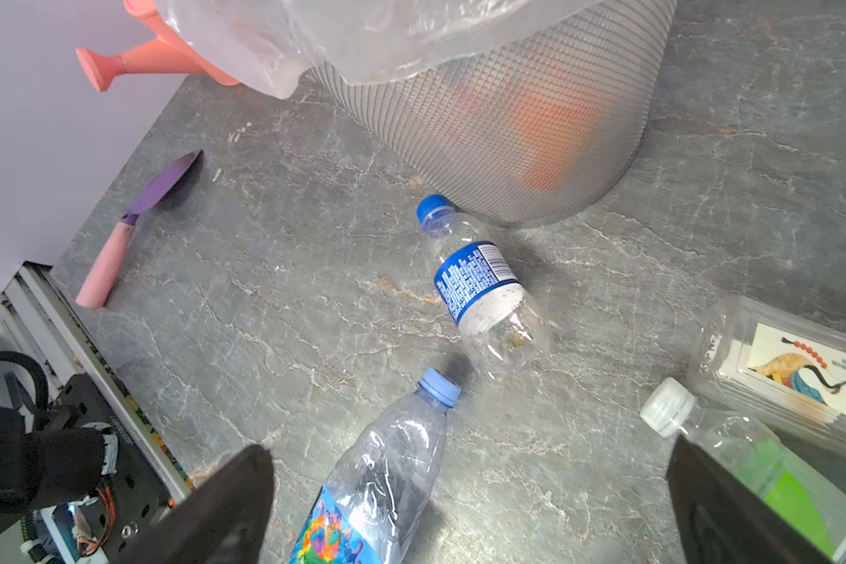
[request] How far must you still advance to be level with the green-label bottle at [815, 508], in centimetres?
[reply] About 6.4 cm along the axis.
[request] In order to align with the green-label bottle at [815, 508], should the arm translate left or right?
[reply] Right, that's it.
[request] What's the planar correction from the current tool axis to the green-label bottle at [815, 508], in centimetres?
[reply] The gripper should go 17.8 cm right and 12.4 cm down.
